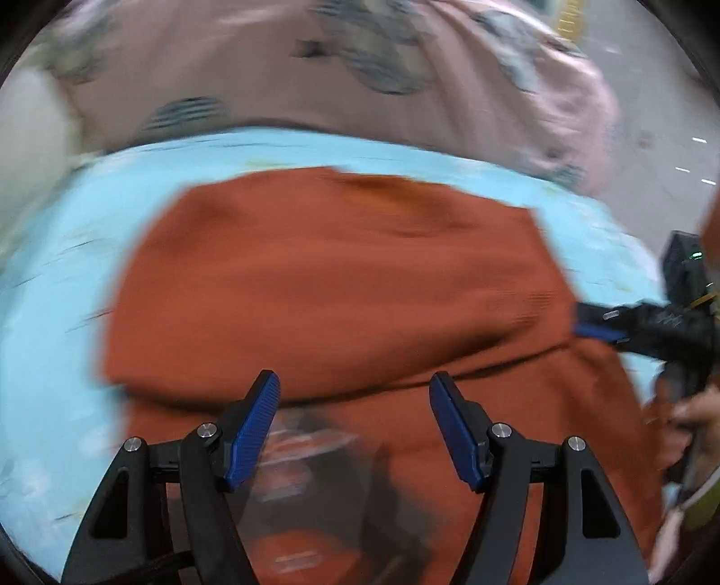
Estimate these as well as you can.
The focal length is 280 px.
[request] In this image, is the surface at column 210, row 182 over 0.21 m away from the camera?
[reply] yes
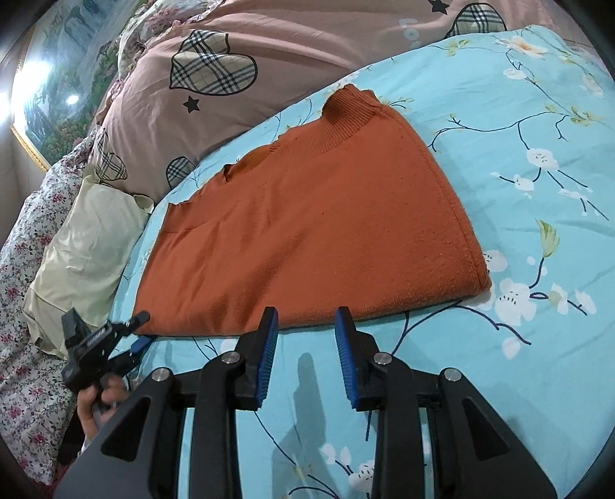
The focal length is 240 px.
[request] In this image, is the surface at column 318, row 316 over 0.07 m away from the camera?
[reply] yes
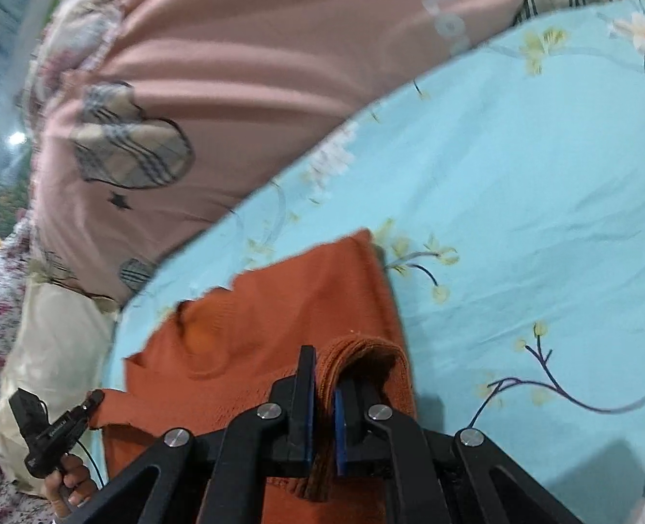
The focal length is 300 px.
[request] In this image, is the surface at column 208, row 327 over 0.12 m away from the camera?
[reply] yes
